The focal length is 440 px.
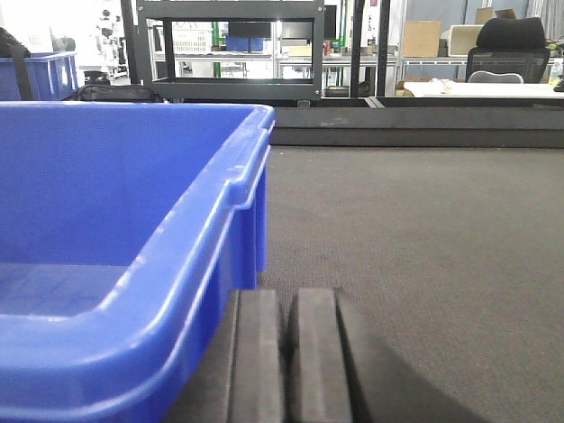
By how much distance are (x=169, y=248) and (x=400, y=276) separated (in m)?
0.365

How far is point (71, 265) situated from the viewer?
469mm

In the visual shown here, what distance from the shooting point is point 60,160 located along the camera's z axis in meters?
0.429

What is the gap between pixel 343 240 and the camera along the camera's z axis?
0.546 m

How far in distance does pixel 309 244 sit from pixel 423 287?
5.68 inches

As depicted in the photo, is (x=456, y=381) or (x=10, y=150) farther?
(x=10, y=150)

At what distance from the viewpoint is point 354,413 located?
74 mm

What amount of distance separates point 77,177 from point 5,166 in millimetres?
68

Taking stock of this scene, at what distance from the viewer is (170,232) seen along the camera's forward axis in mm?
153

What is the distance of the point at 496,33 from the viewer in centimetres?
289.2

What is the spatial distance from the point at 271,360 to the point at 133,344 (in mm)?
31

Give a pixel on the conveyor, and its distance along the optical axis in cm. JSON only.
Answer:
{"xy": [424, 241], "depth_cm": 54.6}

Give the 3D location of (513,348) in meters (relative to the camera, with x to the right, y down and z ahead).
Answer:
(0.184, 0.109, 0.360)

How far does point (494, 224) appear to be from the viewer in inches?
23.42

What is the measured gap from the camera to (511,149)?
0.954 meters

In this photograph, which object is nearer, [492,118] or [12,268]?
[12,268]

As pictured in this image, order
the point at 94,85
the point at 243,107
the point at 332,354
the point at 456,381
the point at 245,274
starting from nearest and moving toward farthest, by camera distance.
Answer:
the point at 332,354
the point at 245,274
the point at 456,381
the point at 243,107
the point at 94,85

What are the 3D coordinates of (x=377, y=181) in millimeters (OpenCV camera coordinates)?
(163, -51, 761)
